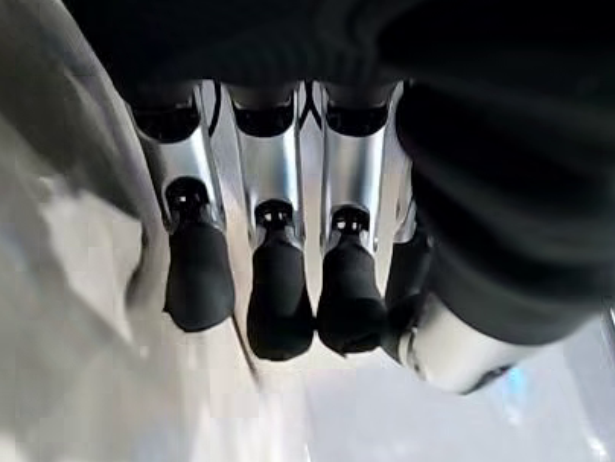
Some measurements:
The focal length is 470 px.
> delta depth pixel (x=321, y=333) vs pixel (x=31, y=395) in cm? Roughly is fine.
5
> delta depth pixel (x=282, y=142) vs pixel (x=551, y=221) in cm? Roughly is fine.
7
> delta depth pixel (x=369, y=435) vs pixel (x=289, y=63) in cm? Roughly is fine.
35
> What's the depth of pixel (x=248, y=16) in this frame in cm? Roughly is fine.
7
> how far is it pixel (x=321, y=333) to pixel (x=248, y=16)
Use cm. Roughly is fine.
8
